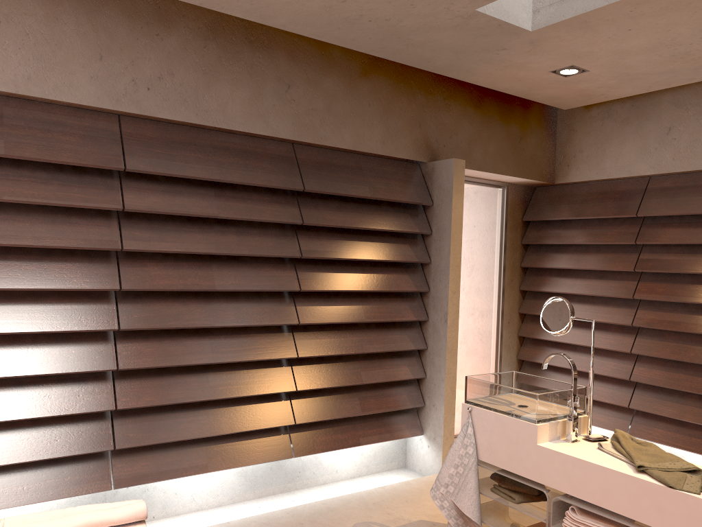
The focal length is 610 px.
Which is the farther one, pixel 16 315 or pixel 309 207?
pixel 309 207

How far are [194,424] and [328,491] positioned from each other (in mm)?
1011

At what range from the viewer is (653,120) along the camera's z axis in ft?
13.8

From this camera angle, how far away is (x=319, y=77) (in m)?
3.56

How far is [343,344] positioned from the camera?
365cm

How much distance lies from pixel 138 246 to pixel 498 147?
2.71 m

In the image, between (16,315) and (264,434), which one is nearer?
(16,315)

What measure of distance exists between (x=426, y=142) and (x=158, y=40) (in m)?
1.81

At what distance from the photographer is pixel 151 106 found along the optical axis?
3.01 meters

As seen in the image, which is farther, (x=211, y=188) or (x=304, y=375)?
(x=304, y=375)

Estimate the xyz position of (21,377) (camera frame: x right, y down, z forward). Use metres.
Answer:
(-1.44, 0.50, 2.66)

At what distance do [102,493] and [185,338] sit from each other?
85cm

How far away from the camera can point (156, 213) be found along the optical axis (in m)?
2.97

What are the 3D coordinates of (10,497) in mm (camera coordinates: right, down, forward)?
(-1483, 1020, 2649)

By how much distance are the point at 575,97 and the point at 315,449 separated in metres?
2.89

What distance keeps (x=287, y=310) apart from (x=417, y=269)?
103 cm

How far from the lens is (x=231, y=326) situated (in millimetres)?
3218

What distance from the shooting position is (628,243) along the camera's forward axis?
4.25 meters

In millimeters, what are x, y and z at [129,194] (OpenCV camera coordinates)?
(-1064, -332, 2926)

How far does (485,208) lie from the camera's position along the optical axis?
15.7ft

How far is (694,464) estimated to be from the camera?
222cm

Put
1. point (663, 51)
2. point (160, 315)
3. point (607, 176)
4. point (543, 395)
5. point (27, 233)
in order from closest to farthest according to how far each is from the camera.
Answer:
1. point (543, 395)
2. point (27, 233)
3. point (160, 315)
4. point (663, 51)
5. point (607, 176)

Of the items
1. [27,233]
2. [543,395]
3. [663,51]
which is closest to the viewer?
[543,395]
